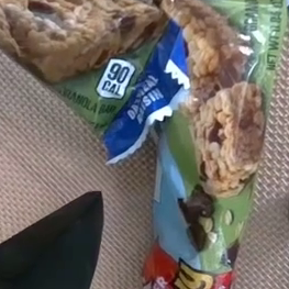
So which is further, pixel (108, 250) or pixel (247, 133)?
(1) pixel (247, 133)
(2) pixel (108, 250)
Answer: (2) pixel (108, 250)
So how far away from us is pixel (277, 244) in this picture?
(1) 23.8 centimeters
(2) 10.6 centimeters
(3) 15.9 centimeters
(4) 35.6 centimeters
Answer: (2) 10.6 centimeters
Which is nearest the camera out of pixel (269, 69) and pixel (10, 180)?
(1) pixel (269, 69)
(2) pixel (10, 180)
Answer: (1) pixel (269, 69)
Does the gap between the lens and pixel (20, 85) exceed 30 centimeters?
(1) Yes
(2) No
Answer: (2) No
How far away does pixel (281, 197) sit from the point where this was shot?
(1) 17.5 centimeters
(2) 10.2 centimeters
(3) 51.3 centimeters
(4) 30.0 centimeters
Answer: (2) 10.2 centimeters
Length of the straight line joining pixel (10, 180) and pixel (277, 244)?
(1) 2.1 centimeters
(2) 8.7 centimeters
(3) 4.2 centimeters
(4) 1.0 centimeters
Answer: (2) 8.7 centimeters
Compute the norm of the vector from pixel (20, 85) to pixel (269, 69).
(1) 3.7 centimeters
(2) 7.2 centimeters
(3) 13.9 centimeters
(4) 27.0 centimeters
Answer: (2) 7.2 centimeters
